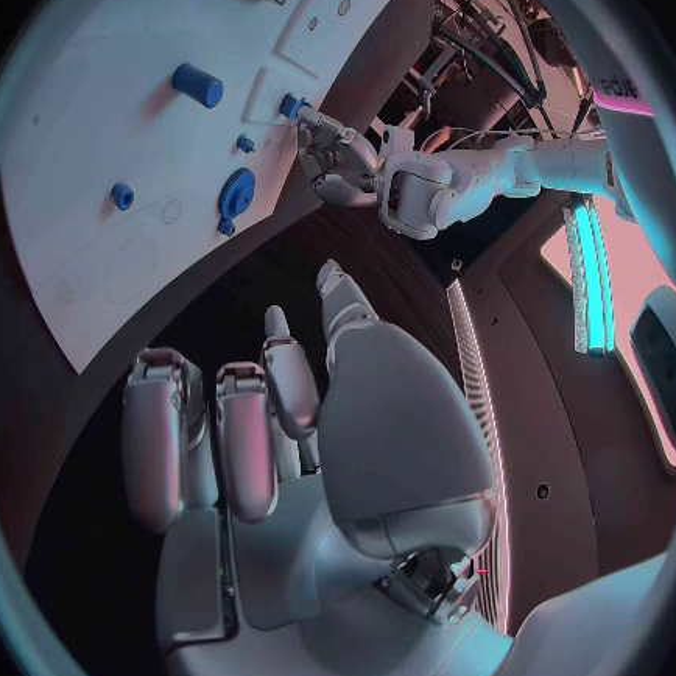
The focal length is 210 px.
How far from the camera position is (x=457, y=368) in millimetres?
2168

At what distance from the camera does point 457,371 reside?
2118mm

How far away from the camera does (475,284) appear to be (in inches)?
106.16

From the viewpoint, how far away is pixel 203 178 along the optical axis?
0.172m

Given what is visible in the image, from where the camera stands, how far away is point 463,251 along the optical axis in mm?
2852

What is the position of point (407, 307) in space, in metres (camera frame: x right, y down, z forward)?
(0.598, -0.212, 1.751)

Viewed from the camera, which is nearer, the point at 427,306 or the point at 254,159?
the point at 254,159

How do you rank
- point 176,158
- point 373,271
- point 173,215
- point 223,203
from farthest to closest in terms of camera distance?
point 373,271
point 223,203
point 173,215
point 176,158

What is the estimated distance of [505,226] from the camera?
2602mm

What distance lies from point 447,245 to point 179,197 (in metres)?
3.385

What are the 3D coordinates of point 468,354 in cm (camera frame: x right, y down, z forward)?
(160.8, 14.8, 230.3)

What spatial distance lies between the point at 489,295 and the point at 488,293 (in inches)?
1.78

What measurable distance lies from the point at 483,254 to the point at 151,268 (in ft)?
12.542

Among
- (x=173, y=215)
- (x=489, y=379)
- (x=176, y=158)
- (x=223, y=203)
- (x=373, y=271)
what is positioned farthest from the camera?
(x=489, y=379)

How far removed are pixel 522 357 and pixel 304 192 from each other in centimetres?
236.5

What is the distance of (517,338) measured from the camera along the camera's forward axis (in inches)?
71.39

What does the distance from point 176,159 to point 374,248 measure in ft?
5.823

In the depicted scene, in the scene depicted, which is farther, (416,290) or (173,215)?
(416,290)

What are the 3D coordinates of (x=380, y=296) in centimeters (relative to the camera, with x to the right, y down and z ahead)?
(31.0, -24.0, 149.5)

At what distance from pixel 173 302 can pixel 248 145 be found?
0.670 feet

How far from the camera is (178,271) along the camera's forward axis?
221mm

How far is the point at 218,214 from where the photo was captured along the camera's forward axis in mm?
238
